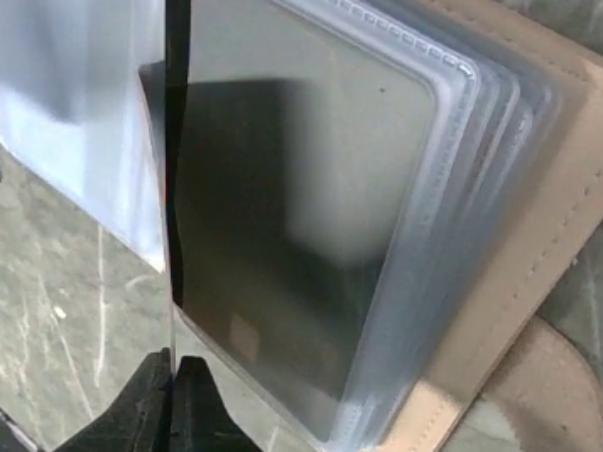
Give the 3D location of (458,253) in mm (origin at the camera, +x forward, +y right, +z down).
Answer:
(112, 23, 4)

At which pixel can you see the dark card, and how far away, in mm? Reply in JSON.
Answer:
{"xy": [303, 196], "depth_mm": 121}

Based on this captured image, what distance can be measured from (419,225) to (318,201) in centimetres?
1.8

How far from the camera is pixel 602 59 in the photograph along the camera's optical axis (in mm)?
96

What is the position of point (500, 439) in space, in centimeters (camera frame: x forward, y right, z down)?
(13.8, 3.6, 3.9)

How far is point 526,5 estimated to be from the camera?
0.328 ft

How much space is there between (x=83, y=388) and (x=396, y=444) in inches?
6.85

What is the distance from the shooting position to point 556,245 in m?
0.110

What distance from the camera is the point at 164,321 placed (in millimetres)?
211

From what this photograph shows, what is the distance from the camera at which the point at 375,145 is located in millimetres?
106

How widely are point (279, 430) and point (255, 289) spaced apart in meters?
0.066

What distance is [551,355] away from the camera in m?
0.119

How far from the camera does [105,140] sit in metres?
0.172

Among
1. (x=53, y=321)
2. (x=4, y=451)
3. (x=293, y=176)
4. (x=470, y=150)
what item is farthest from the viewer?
(x=4, y=451)

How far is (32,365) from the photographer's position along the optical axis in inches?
12.80

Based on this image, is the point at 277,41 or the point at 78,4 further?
the point at 78,4

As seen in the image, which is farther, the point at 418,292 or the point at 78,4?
the point at 78,4

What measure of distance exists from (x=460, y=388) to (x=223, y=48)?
72mm
